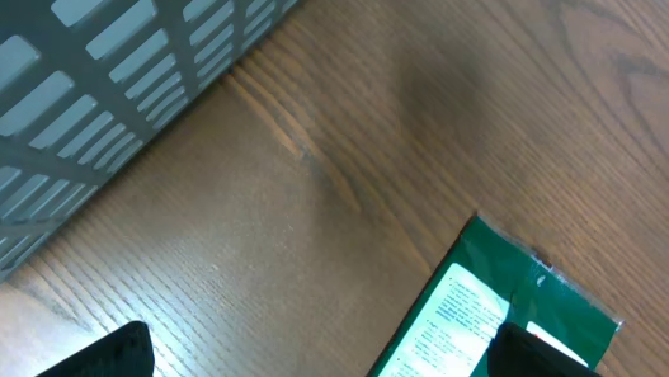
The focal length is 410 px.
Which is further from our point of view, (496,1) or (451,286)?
(496,1)

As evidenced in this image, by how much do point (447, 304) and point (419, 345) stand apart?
0.036m

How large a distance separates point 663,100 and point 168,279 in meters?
0.432

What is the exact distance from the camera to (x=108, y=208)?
0.898ft

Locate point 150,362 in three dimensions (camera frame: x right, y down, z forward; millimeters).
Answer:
(-45, 42, 97)

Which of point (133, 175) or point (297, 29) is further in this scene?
point (297, 29)

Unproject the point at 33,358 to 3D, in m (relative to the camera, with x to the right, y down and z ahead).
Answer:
(-0.195, 0.110, 0.253)

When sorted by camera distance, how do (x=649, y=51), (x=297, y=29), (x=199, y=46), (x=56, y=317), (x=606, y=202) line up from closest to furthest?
(x=199, y=46) < (x=56, y=317) < (x=297, y=29) < (x=606, y=202) < (x=649, y=51)

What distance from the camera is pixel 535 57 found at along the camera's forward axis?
1.153ft

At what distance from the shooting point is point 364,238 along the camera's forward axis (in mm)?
302

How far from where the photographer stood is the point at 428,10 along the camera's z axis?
0.339 m

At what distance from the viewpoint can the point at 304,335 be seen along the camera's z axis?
0.285 meters

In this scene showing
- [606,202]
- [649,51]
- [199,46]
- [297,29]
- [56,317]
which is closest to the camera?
[199,46]

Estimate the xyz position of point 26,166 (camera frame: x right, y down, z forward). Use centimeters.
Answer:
(-11.1, -0.8, 14.3)

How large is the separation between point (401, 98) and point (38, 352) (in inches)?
12.14

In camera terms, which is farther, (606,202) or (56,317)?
(606,202)

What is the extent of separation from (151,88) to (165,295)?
15.1 centimetres

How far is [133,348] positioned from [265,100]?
0.239 metres

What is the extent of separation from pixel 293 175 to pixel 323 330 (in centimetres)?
11.2

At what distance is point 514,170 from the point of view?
0.332m

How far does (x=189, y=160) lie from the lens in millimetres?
288

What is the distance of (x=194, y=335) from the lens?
272mm

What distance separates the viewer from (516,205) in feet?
1.077
